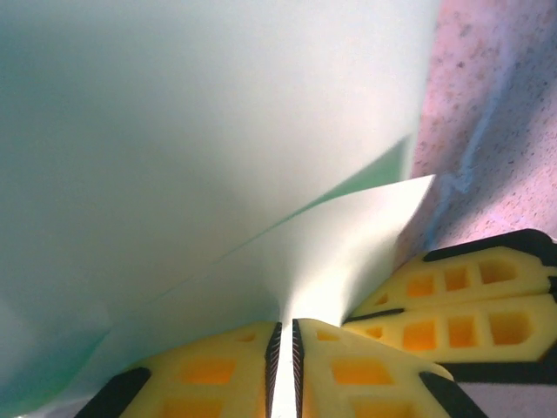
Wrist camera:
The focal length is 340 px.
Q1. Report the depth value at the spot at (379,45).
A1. 6.2 centimeters.

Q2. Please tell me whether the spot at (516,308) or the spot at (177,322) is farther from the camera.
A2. The spot at (516,308).

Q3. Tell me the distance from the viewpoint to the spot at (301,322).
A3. 8.4 centimeters.

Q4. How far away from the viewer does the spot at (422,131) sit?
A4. 8.7 centimeters.

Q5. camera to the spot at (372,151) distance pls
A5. 7.8 centimeters.

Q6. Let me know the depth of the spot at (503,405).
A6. 8.3 centimeters.

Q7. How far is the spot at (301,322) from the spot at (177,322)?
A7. 3.1 centimeters.

